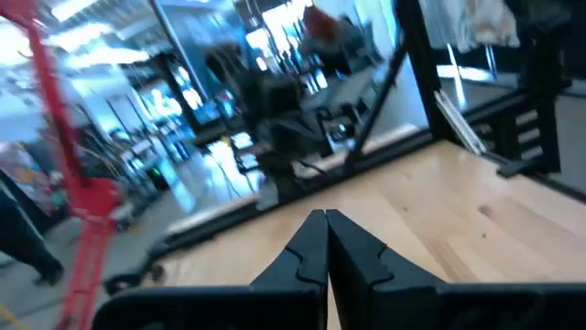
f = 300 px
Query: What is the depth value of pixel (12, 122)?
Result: 4.212 metres
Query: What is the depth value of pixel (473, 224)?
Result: 0.395 metres
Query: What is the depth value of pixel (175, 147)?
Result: 4.850 metres
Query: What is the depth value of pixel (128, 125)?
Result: 4.620 metres
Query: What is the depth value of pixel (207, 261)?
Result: 0.594 metres
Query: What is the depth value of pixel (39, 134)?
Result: 4.357 metres
